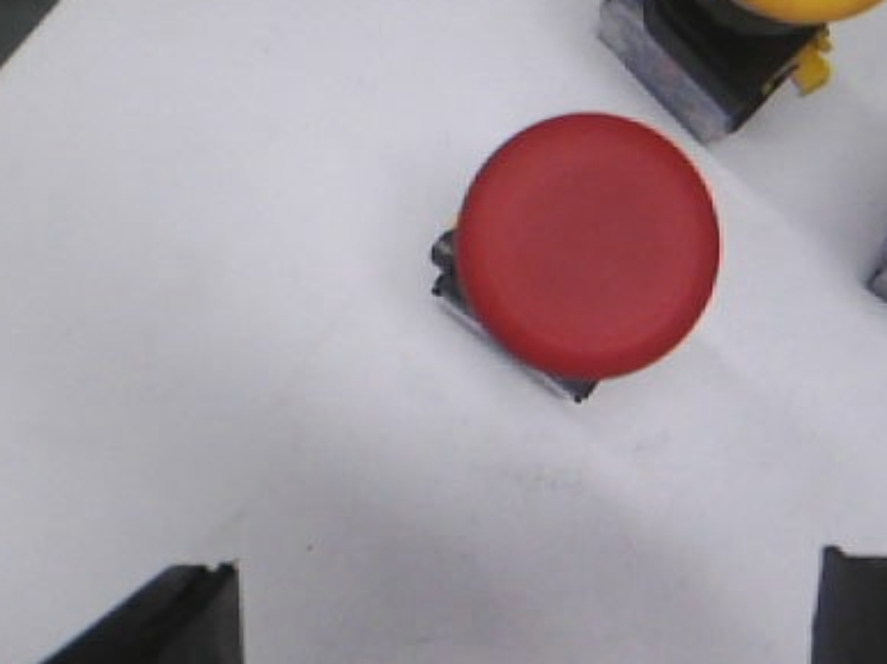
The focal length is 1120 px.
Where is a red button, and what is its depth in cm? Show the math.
Pixel: (584, 235)
Opposite edges: (495, 152), (682, 339)
Apparent span = √((682 − 495)² + (339 − 152)²) = 264 px
Physical span ≈ 3.8 cm
Depth = focal length × physical span / apparent span = 1120 × 3.8 / 264 = 16.1 cm
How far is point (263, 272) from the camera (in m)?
0.230
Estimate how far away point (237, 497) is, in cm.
22.8
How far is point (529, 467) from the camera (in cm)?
23.3
